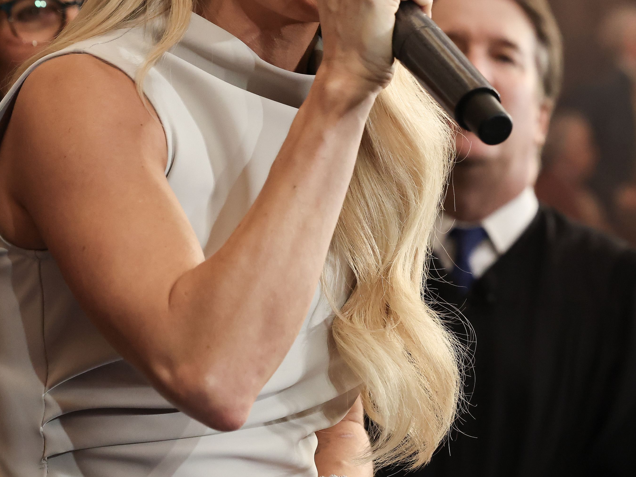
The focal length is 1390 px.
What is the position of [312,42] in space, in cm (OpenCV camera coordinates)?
(-1, -27, 193)

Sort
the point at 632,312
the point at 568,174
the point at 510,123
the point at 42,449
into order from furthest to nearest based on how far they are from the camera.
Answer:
the point at 568,174 > the point at 632,312 > the point at 42,449 > the point at 510,123

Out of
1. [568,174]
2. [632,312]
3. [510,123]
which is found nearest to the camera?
[510,123]

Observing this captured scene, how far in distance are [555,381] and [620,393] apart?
0.16 metres

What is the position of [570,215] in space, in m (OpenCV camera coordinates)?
(1.38, -0.12, 7.55)

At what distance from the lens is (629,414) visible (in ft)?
10.9

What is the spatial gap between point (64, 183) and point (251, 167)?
27cm

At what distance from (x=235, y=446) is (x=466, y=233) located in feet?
6.47

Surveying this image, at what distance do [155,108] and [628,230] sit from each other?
6354 millimetres

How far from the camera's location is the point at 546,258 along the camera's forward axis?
140 inches

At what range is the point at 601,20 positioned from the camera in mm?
7847

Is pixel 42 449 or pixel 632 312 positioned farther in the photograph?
pixel 632 312

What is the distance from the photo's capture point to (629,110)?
7826 millimetres

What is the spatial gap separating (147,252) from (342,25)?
324mm

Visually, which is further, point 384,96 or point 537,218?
point 537,218

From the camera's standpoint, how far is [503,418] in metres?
3.36

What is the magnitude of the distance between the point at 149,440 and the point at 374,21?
0.55 meters

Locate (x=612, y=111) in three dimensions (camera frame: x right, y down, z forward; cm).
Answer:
(167, -72, 780)

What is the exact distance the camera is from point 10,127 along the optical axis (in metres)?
1.64

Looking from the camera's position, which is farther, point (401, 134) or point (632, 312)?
point (632, 312)

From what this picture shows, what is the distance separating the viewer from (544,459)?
330cm

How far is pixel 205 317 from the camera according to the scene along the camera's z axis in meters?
1.44

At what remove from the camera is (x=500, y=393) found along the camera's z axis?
3.39m
